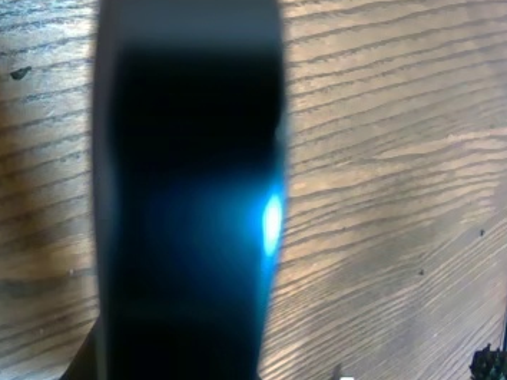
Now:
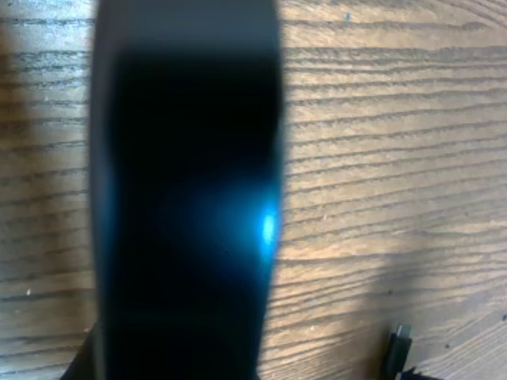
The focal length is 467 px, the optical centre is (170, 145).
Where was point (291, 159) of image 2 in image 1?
hidden
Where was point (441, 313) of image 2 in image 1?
[409, 240]
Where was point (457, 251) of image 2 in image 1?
[415, 174]
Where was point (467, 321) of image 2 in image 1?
[440, 244]
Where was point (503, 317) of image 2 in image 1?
[480, 232]
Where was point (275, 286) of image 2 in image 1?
hidden
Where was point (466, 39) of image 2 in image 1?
out of view
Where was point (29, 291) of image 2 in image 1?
out of view
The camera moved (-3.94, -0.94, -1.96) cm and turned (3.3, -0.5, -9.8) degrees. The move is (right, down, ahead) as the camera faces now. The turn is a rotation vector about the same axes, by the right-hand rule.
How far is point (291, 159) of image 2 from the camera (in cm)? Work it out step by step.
Same point in image 1: hidden, so can't triangulate
Depth ≈ 19.3 cm
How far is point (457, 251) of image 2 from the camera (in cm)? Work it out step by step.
Same point in image 1: (415, 174)
Lens distortion: small
With the camera's turn undone = (415, 174) rotated by (-3.3, 0.5, 9.8) degrees = (411, 243)
Disparity in x = 411 − 457 = -46 px
Pixels from centre = 411 − 170 = 241 px
Depth = (focal length × move right − pixels from centre × move ahead) / disparity = (467 × (-3.94) − 241 × (-1.96)) / (-46) = (-1839.98 − (-472.36)) / (-46) = -1367.62 / (-46) = 29.7 cm
